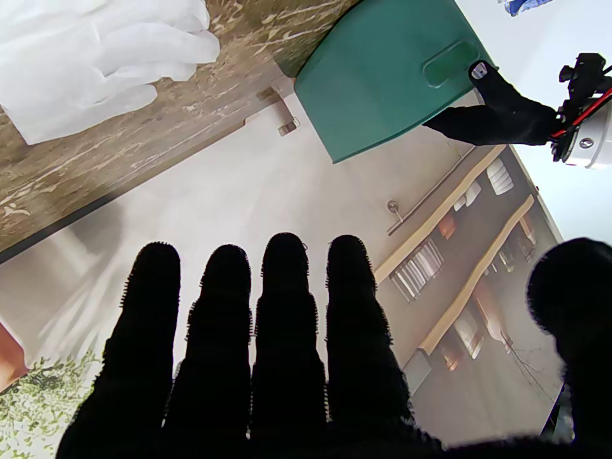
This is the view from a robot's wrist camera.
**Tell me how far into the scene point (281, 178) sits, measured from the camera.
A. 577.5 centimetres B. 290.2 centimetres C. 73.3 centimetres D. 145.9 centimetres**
C.

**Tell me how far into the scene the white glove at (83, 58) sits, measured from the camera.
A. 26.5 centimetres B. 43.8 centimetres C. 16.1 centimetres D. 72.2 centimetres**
C.

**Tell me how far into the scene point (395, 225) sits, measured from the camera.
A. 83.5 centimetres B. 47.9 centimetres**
A.

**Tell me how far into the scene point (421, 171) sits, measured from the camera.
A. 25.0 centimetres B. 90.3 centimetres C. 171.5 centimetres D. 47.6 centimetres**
B.

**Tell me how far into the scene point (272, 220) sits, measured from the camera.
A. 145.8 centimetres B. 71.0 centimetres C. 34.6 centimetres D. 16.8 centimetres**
B.

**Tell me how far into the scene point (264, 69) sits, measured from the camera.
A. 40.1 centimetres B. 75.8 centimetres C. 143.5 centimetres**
A.

